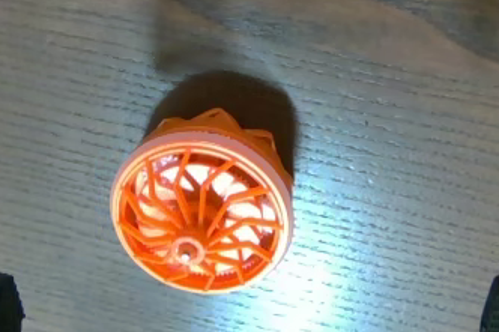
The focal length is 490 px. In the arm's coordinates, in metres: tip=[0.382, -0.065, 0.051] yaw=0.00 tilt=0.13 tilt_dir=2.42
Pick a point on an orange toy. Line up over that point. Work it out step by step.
Orange toy: pixel (203, 181)
Where the gripper would land: (252, 209)
Gap right in the image ≈ -0.013 m
Gap up in the image ≈ 0.006 m
Image right, in the arm's axes = (cos(yaw), sin(yaw)) = (cos(0.00), sin(0.00)) = (1.000, 0.000)
Image up, in the arm's axes = (-sin(yaw), cos(yaw)) = (0.000, 1.000)
Move = gap right × image right + gap up × image up = -0.013 × (1.000, 0.000) + 0.006 × (0.000, 1.000) = (-0.013, 0.006) m
Target = tip + move = (0.382, -0.065) + (-0.013, 0.006) = (0.369, -0.059) m
Length of the move = √((-0.013)² + 0.006²) = 0.014 m
Lined up already (within 0.02 m)? 0.014 < 0.02, so yes
